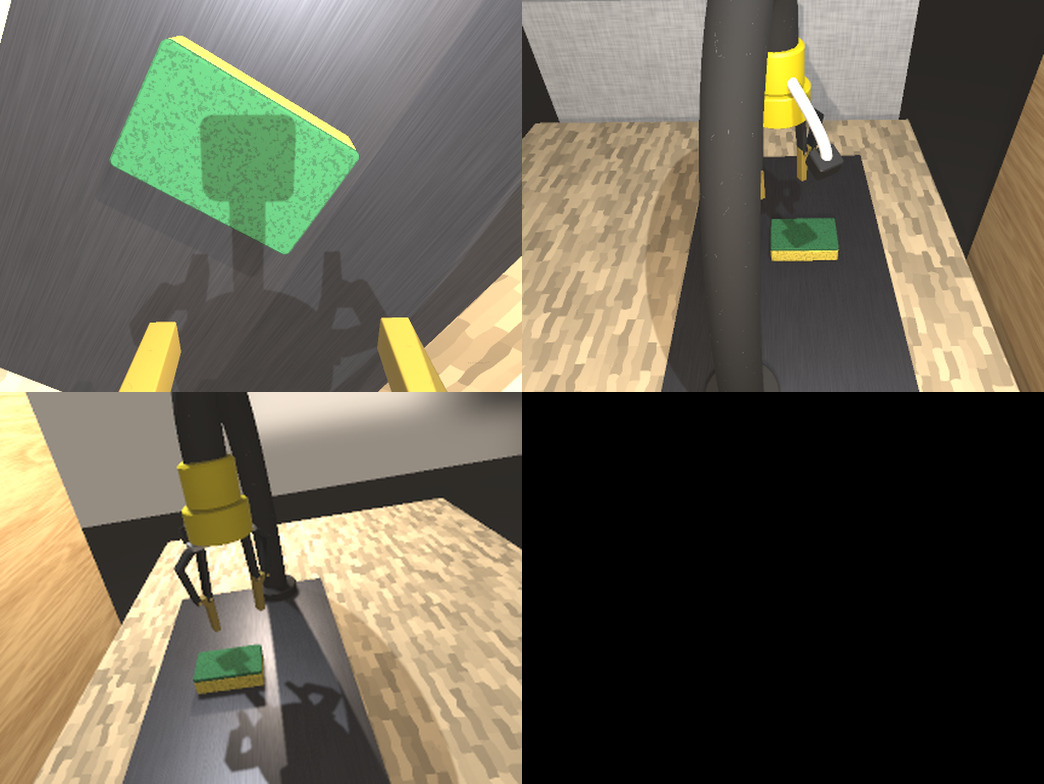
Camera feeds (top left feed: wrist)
[request] In the actual world, the surface at (222, 237) is how far from the sponge at (230, 146)? Give it in centimetres.
[reply] 7.4
[request] What is the true 3D distance from the surface at (388, 127) to the surface at (153, 167)? Give it in centimetres.
[reply] 12.3
[request] Any idea how far the surface at (5, 43) is from the surface at (501, 149)? Give it in centimetres.
[reply] 26.2
[request] I'd like to know the distance between the surface at (101, 262) and the surface at (381, 157). Give it in centimetres.
[reply] 18.4
